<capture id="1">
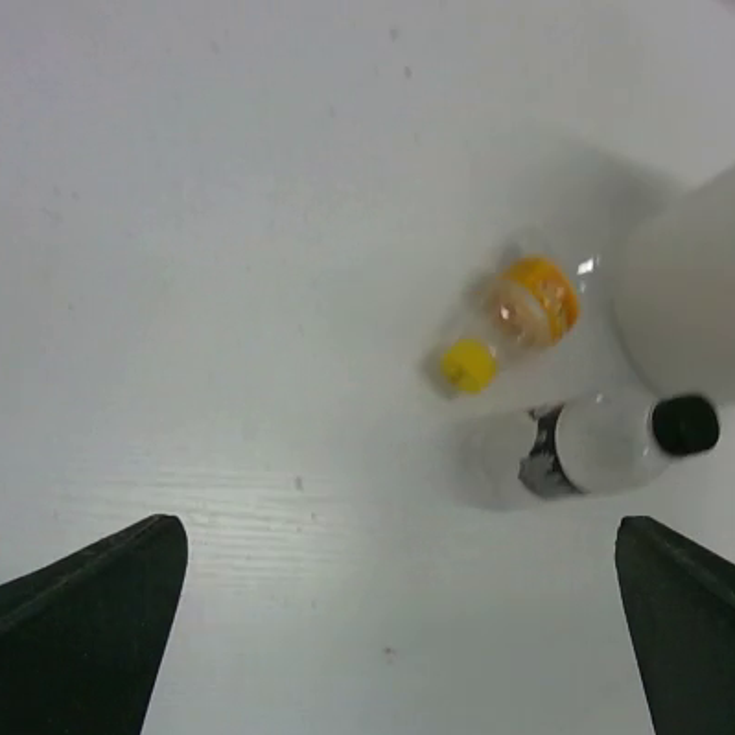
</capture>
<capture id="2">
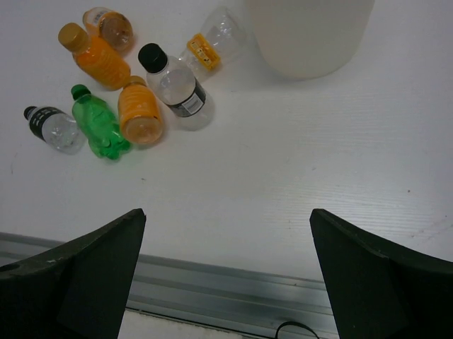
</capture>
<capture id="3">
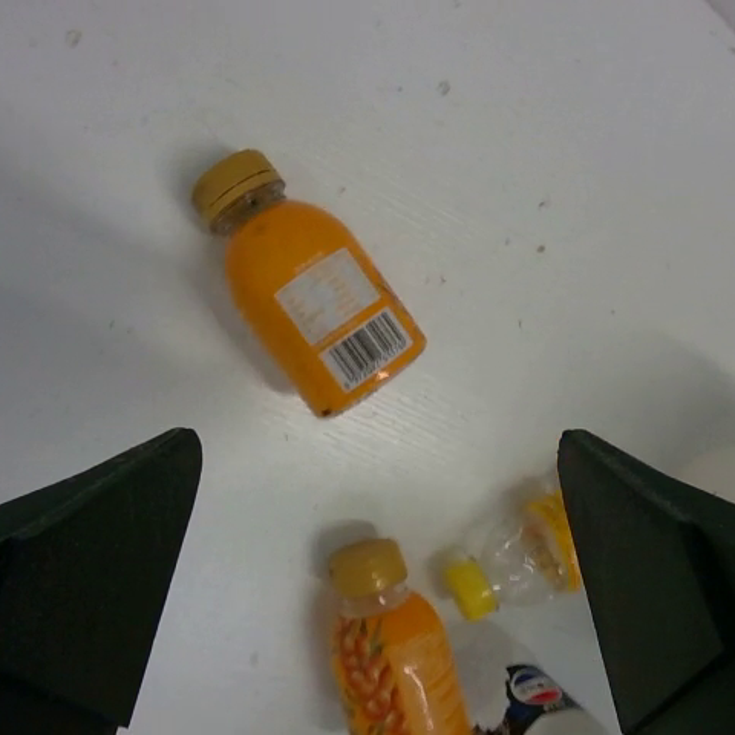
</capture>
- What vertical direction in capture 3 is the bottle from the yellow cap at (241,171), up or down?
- Down
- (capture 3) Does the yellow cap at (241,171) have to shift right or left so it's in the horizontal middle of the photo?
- Right
